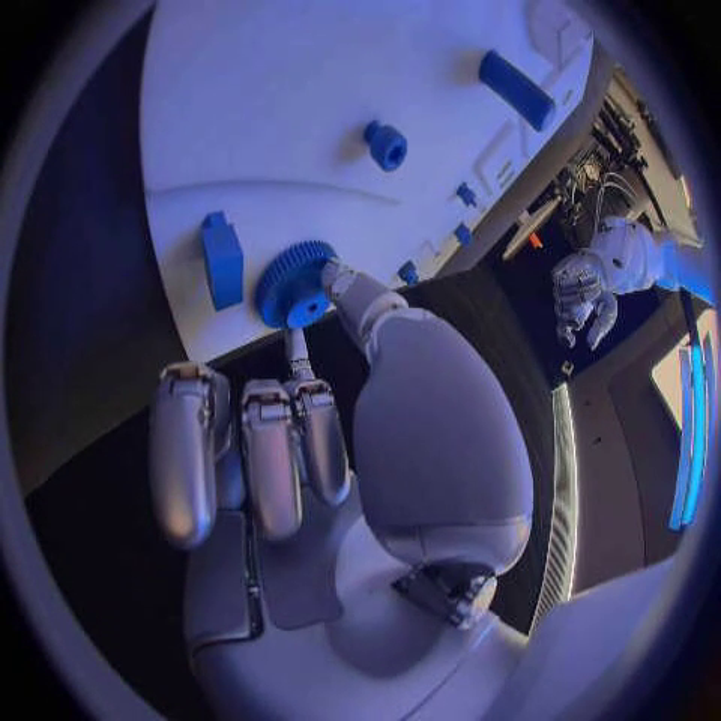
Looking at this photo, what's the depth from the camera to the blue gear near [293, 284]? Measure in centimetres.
11.1 cm
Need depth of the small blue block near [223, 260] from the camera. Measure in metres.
0.054 m
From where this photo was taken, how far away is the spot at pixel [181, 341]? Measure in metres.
0.094 m
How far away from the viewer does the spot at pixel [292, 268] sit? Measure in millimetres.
101 mm
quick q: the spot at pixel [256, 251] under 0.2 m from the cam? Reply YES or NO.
YES
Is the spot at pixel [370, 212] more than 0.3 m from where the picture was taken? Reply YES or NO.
NO
